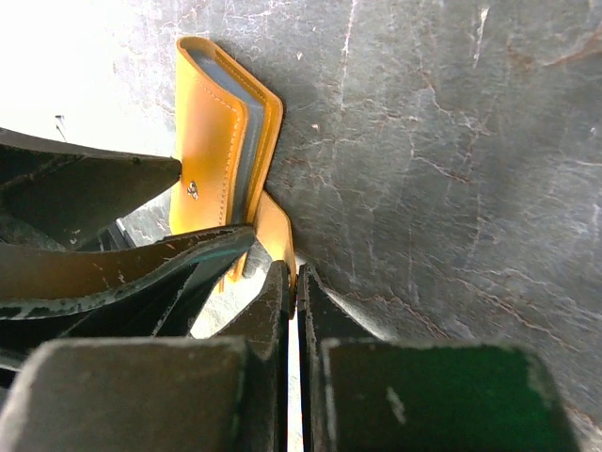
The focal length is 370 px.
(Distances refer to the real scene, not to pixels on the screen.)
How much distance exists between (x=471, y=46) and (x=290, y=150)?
0.250ft

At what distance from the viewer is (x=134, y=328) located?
0.129 m

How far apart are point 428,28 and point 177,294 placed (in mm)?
119

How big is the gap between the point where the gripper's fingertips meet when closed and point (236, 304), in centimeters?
7.7

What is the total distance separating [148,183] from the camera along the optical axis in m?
0.178

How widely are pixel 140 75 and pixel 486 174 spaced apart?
25.2 cm

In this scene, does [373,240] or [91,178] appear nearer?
[373,240]

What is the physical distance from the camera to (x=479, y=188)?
0.304ft

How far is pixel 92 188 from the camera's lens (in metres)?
0.157

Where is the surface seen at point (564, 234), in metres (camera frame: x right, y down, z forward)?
(0.058, 0.002, 0.080)

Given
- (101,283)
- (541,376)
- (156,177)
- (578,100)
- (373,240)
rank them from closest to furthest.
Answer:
(541,376) → (578,100) → (101,283) → (373,240) → (156,177)

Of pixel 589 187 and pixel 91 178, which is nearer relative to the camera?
pixel 589 187

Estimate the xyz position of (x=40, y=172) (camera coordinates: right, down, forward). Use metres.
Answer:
(-0.096, -0.020, 0.136)

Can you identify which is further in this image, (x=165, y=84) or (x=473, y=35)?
(x=165, y=84)

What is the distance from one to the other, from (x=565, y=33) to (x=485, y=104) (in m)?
0.019

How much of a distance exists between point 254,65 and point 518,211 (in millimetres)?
118

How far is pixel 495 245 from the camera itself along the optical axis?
92 millimetres

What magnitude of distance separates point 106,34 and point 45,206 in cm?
22.8

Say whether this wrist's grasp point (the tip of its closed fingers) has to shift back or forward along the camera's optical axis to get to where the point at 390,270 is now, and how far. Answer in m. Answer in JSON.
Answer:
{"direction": "back", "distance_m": 0.029}

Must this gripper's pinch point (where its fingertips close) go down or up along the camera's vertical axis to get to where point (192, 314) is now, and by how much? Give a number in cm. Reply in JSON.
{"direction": "down", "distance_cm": 1.9}

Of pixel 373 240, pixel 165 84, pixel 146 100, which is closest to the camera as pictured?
pixel 373 240

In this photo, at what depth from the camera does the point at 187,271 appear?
0.137 meters

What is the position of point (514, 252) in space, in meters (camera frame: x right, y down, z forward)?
(0.052, 0.006, 0.089)

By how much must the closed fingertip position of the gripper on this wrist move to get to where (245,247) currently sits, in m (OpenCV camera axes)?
(-0.022, -0.009, 0.017)

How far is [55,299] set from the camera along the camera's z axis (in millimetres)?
79

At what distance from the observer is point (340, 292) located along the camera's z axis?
0.141 meters

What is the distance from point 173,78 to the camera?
0.720 ft
